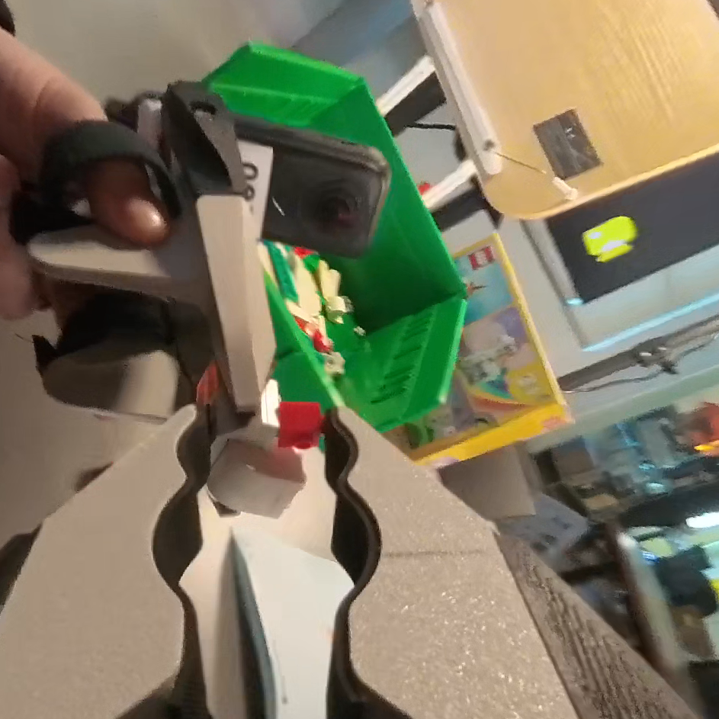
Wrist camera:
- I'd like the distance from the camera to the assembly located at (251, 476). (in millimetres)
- approximately 146 mm
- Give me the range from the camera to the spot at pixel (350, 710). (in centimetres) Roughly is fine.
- approximately 7 cm
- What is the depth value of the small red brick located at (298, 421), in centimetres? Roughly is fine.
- approximately 15 cm
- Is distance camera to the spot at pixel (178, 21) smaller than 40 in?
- yes
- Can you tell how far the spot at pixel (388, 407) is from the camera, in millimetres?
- approximately 389 mm
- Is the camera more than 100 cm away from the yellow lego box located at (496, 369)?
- no
